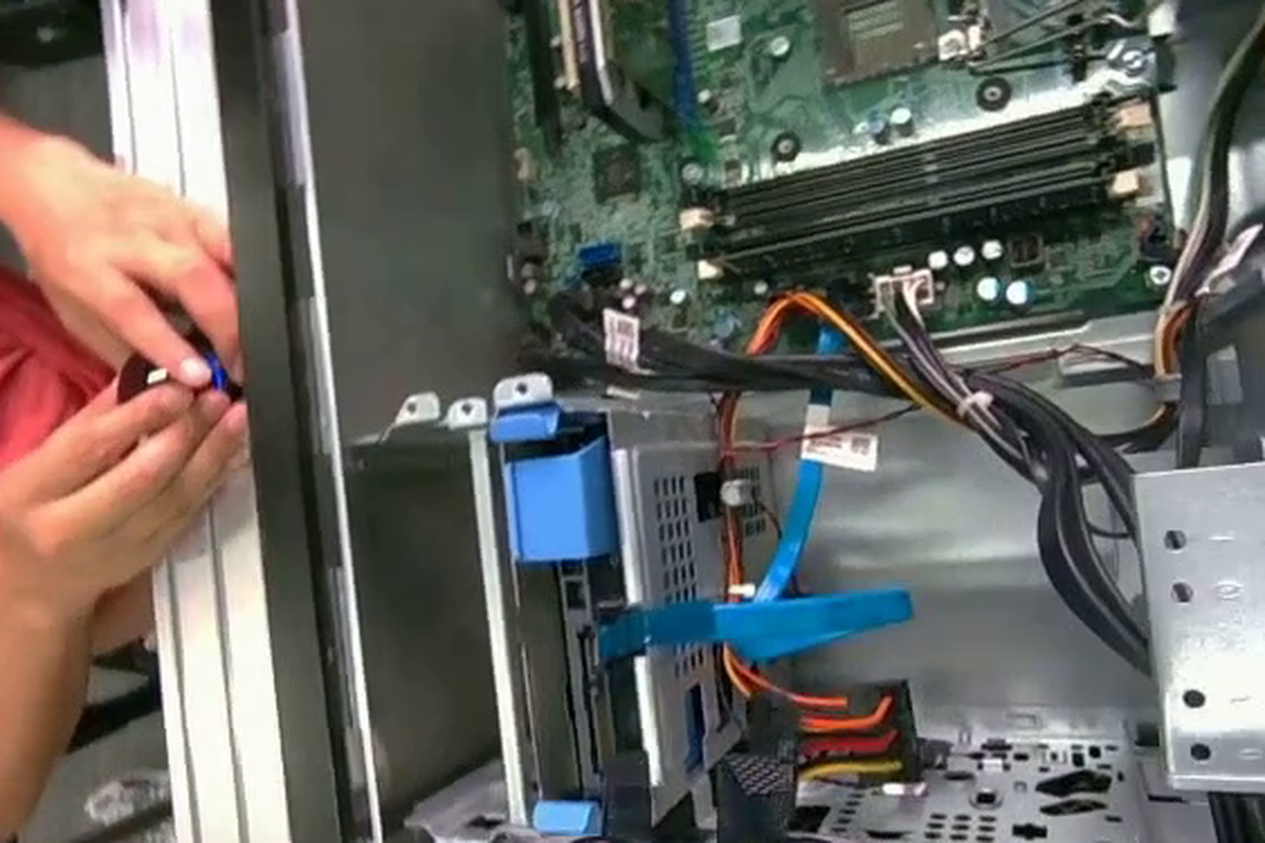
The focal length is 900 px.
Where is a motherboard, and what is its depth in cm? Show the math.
Position in the image: (850, 102)
Opposite edges: (515, 123), (1156, 123)
Size in the image = 1156 − 515 = 641 px
Actual size ≈ 24.9 cm
Depth = focal length × actual size / size in the image = 900 × 24.9 / 641 = 35.0 cm
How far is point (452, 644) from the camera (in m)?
0.31
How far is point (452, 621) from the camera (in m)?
0.32
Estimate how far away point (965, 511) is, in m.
0.34
